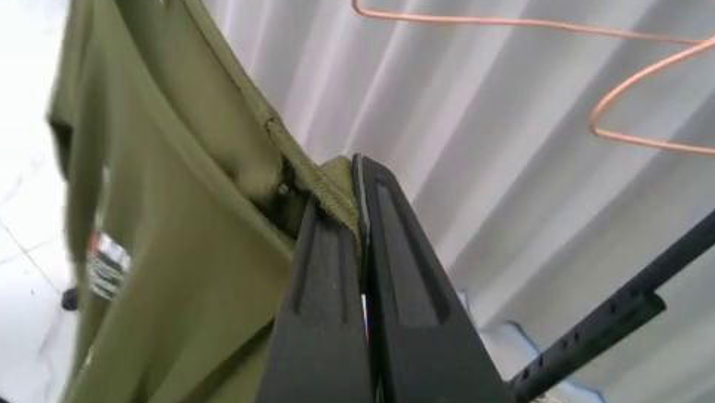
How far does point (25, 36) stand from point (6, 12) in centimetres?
18.0

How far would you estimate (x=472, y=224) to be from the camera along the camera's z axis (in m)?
1.29

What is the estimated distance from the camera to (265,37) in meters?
1.41

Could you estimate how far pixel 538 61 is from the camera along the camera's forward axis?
108.2 cm

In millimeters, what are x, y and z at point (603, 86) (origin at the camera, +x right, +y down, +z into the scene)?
(495, -235, 1008)

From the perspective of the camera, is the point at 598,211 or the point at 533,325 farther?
the point at 533,325

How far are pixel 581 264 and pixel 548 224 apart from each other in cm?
12.2

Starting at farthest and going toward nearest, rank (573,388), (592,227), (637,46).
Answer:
(573,388) > (592,227) > (637,46)

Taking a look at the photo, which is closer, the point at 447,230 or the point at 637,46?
the point at 637,46

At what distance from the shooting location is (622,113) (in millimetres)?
1029

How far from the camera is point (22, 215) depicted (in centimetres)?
108.4

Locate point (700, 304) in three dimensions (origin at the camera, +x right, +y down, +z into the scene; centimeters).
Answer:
(74.4, 22.3, 111.3)

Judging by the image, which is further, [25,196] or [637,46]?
[25,196]

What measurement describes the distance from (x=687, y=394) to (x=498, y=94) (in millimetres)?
813

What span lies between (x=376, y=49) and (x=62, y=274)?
3.154 ft

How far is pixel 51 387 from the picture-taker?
34.02 inches

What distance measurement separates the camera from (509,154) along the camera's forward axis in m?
1.20

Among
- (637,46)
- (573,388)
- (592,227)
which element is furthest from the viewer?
(573,388)

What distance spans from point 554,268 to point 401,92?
58.4 cm

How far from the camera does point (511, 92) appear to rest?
1141 mm

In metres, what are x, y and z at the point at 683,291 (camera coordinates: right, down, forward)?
(0.708, 0.195, 1.113)

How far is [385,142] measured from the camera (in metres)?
1.38

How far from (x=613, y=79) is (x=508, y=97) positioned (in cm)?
22.0
